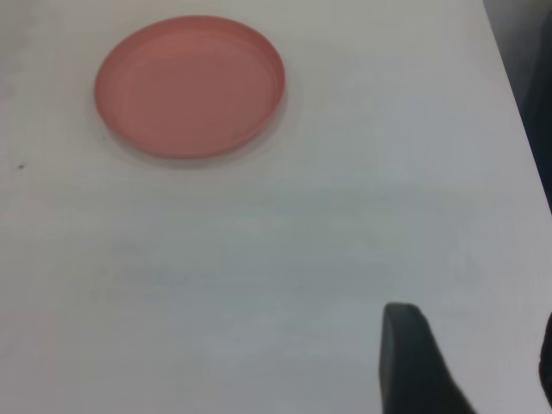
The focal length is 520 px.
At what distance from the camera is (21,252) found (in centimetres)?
48.5

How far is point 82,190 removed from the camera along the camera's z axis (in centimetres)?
51.9

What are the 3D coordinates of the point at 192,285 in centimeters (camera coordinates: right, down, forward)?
(-6.9, 6.5, 46.3)

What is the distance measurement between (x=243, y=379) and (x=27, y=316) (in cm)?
19.4

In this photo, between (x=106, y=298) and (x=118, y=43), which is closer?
(x=106, y=298)

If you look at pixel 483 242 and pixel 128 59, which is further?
pixel 128 59

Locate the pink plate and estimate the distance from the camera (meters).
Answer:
(191,86), 0.585 meters

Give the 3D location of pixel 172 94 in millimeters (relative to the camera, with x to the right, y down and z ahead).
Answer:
(-108, -129, 580)

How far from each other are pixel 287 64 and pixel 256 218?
209mm

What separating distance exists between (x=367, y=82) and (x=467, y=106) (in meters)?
0.109

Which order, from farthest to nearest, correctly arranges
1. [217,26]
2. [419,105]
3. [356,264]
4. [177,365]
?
1. [217,26]
2. [419,105]
3. [356,264]
4. [177,365]

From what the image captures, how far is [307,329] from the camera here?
0.439m

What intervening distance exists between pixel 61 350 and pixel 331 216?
0.857 ft

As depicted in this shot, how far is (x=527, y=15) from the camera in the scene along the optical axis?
789 mm

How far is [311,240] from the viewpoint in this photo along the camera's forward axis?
48.3 centimetres

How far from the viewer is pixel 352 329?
0.438 meters

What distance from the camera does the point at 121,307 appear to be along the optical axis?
45.4cm

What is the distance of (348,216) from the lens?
49.6 centimetres
